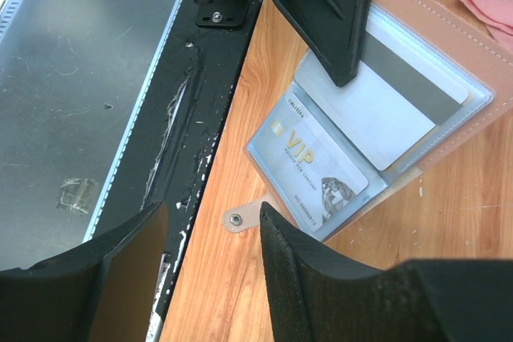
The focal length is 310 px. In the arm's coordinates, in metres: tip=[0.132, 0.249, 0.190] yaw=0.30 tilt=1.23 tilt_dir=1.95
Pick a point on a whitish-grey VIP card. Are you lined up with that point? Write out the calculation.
Whitish-grey VIP card: pixel (318, 181)
Going straight down, the gripper lands at: (258, 247)
Error right in the image ~ 0.056 m
Error up in the image ~ 0.029 m
Image right, in the arm's axes = (cos(yaw), sin(yaw)) = (cos(0.30), sin(0.30)) = (0.955, 0.296)
Image up, in the arm's axes = (-sin(yaw), cos(yaw)) = (-0.296, 0.955)
Move = error right * image right + error up * image up = 0.056 * (0.955, 0.296) + 0.029 * (-0.296, 0.955) = (0.045, 0.044) m
New position = tip + move = (0.132, 0.249) + (0.045, 0.044) = (0.177, 0.293) m
Length of the move = sqrt(0.045**2 + 0.044**2) = 0.063 m
Lined up (within 0.02 m)? 0.063 >= 0.02, so no
